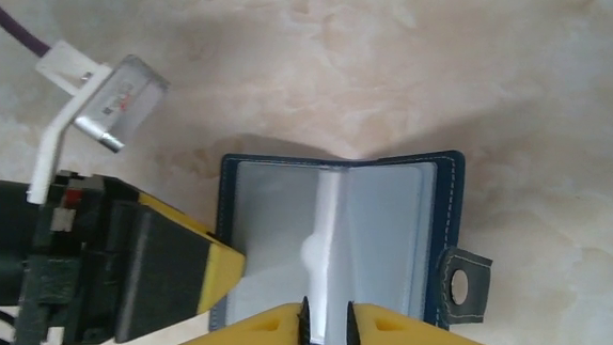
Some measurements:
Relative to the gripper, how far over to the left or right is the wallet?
0.004 meters right.
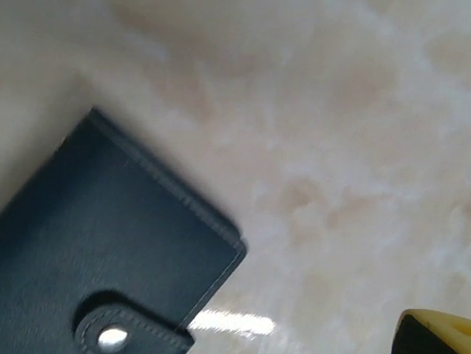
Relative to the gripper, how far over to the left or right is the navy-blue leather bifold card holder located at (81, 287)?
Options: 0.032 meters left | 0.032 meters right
0.032 meters left
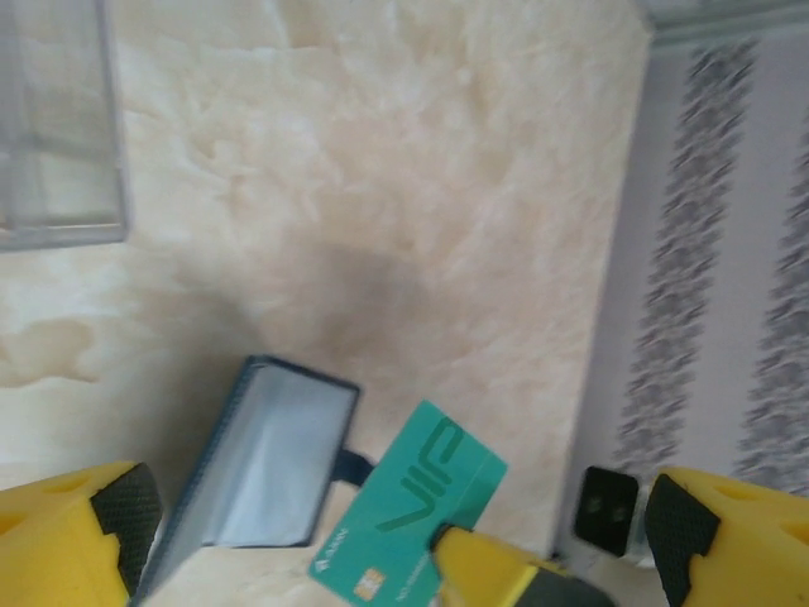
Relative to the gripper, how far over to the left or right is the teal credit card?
0.016 meters right.
